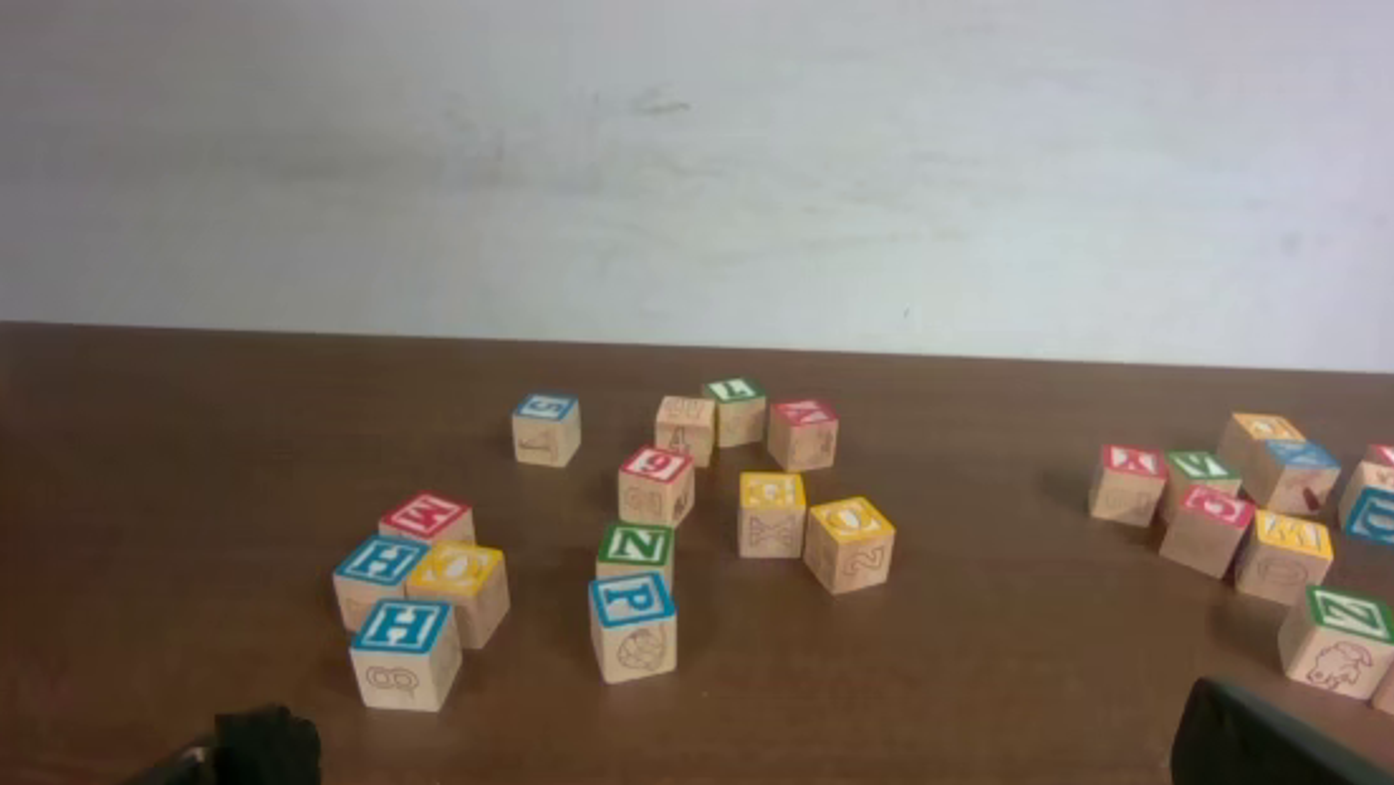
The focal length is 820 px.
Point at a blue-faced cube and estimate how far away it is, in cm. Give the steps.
Location: (402, 644)
Endpoints: (352, 656), (460, 656)
Size in the image = 460 − 352 = 108 px
True size ≈ 4.0 cm
Distance = focal length × true size ÷ size in the image = 820 × 4.0 ÷ 108 = 30.4 cm
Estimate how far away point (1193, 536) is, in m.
0.402
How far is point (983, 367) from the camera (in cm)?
61.3
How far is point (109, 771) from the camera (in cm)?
28.3
